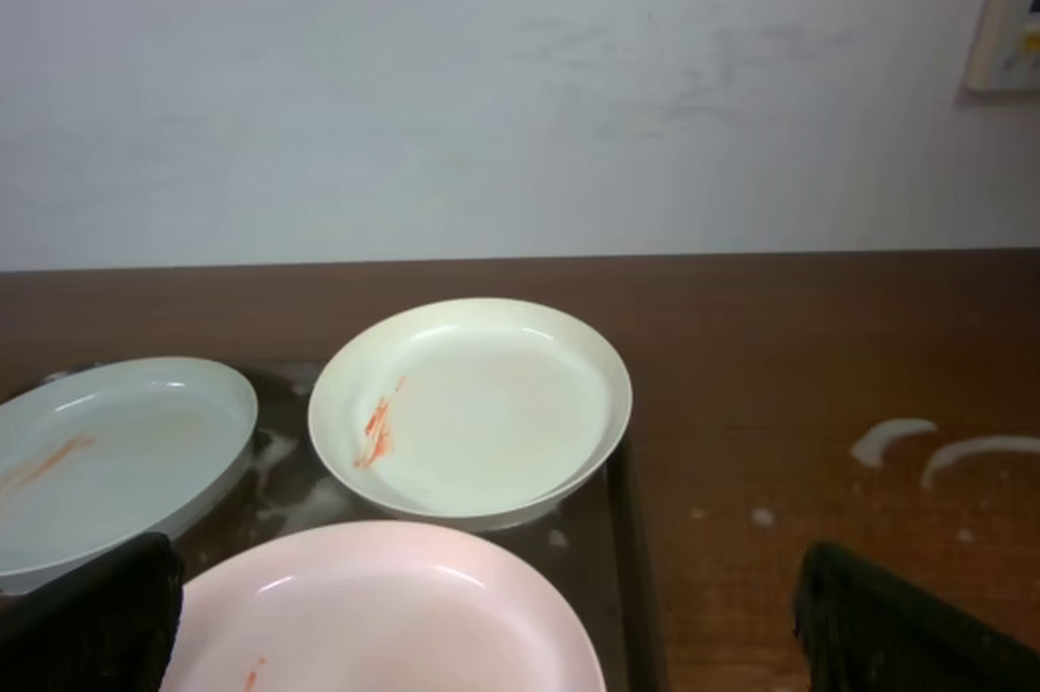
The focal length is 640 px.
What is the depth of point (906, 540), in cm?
29.9
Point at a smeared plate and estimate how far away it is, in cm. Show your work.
Pixel: (471, 398)
Opposite edges: (319, 381), (617, 439)
Size in pixels = √((617 - 319)² + (439 - 381)²) = 304 px
Actual size ≈ 17.8 cm
Distance from the camera = focal length · actual size / size in pixels = 640 · 17.8 / 304 = 37.5 cm
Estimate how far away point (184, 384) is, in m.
0.433
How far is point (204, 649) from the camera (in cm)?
25.5
